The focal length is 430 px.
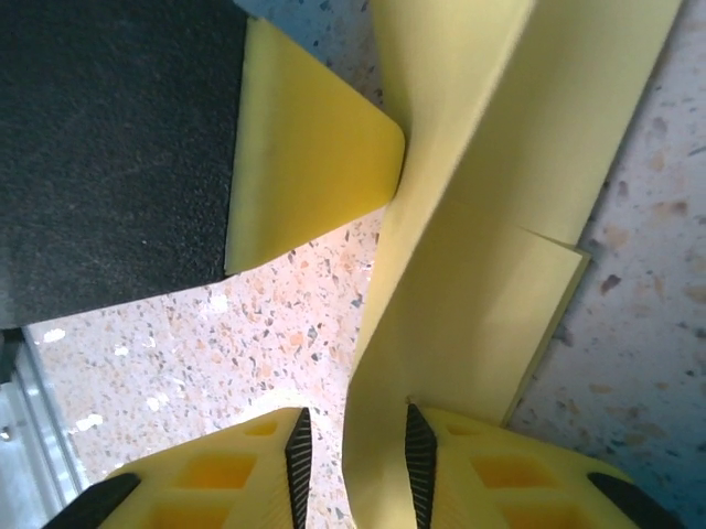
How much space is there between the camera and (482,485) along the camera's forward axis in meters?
0.061

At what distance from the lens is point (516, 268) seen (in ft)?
0.253

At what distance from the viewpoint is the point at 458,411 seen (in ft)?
0.283

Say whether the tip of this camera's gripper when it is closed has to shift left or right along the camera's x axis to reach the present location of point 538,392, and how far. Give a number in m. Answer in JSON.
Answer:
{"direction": "right", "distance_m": 0.033}

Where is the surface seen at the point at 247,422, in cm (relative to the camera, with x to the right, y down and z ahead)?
(-2.0, 2.9, 8.2)

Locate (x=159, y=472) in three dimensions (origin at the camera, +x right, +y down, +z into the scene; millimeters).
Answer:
(-29, 31, 64)

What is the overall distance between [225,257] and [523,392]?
0.059 meters

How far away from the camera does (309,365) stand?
0.377 feet

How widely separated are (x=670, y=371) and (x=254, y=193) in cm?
6.9

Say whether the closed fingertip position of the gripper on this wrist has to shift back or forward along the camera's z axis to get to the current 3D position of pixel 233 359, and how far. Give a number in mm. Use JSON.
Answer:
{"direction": "forward", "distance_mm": 42}

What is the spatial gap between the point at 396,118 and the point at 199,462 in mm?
74

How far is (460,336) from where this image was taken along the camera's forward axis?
0.084 metres

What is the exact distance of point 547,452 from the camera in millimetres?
69

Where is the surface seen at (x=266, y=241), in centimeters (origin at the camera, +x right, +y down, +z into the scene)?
(-1.3, -0.4, 6.5)

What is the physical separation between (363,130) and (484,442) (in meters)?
0.057

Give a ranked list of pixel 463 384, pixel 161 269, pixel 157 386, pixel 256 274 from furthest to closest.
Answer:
pixel 157 386 → pixel 256 274 → pixel 463 384 → pixel 161 269

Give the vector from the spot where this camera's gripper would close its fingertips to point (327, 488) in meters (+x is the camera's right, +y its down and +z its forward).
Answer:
(-0.009, 0.024, 0.021)

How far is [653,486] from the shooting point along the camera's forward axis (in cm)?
6.9

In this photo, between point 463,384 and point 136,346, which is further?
point 136,346

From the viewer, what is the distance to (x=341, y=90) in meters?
0.066

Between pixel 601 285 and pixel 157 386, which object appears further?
pixel 157 386

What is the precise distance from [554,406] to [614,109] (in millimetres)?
51

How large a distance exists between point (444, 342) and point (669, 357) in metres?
0.037

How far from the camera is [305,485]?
0.095 metres

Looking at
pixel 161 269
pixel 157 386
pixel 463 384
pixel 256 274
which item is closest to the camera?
pixel 161 269

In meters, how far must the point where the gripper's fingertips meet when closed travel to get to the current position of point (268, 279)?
0.050

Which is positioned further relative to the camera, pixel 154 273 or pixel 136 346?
pixel 136 346
